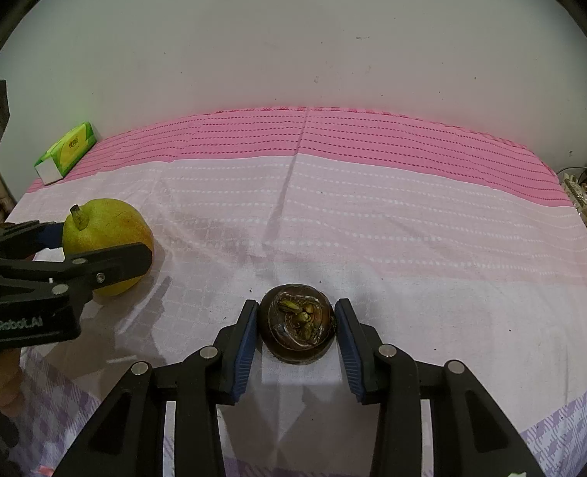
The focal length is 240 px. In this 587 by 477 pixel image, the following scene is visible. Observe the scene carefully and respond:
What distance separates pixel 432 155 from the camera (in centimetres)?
23.5

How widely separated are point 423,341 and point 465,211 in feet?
0.45

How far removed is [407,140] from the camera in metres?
0.26

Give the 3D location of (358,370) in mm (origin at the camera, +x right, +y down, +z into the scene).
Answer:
(21, 42, 66)

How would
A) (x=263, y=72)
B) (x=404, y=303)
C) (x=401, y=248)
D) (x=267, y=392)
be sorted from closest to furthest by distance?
(x=267, y=392)
(x=404, y=303)
(x=401, y=248)
(x=263, y=72)

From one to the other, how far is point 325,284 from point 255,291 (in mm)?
40

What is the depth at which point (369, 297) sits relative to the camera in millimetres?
127

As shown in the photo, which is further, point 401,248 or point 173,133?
point 173,133

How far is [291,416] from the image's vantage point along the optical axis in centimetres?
8.6

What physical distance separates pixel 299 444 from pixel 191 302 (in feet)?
0.32

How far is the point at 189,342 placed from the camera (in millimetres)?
111

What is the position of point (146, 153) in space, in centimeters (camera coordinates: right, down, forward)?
(-20.2, -11.8, 26.6)

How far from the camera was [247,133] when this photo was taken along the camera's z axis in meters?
0.27

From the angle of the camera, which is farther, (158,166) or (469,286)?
(158,166)

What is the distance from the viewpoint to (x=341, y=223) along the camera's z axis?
0.17 meters

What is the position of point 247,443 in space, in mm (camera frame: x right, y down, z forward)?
(-21, 93, 77)

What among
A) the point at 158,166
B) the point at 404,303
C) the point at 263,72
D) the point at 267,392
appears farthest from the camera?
the point at 263,72

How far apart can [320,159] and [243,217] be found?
0.10 metres

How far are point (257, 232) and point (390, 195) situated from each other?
4.45 inches

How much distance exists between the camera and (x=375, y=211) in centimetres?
17.2

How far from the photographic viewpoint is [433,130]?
0.27 meters

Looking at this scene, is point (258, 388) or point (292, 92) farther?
point (292, 92)

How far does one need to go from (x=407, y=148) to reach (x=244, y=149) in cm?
18.7
